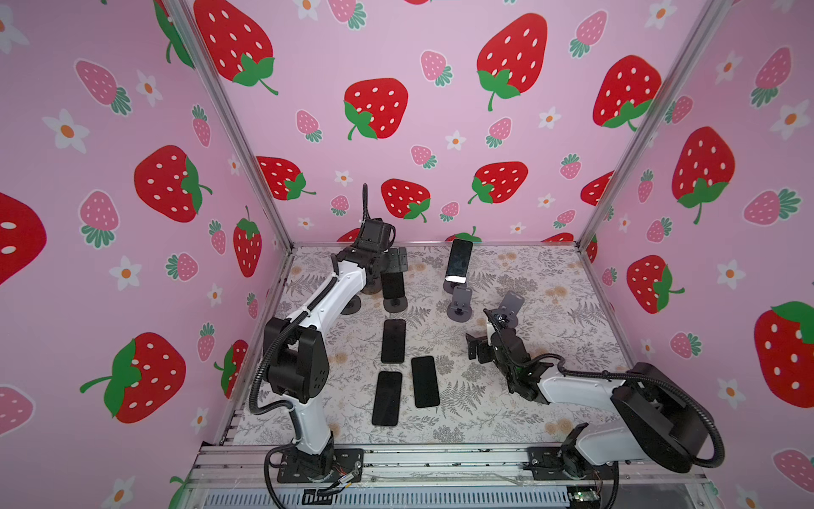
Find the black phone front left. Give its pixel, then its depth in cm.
(394, 334), 96.6 cm
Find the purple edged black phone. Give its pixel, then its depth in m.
(388, 397), 0.863 m
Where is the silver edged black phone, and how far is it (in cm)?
(424, 377), 88.2 cm
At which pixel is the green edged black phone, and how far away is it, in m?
(458, 268), 1.037 m
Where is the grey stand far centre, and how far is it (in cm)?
(450, 286), 110.6 cm
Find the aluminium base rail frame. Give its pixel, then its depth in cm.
(230, 476), 74.1 cm
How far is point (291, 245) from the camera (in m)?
1.254
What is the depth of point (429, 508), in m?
0.707
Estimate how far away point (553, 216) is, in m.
1.176
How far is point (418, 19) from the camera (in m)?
0.728
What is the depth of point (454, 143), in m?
0.962
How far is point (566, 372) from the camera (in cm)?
59.7
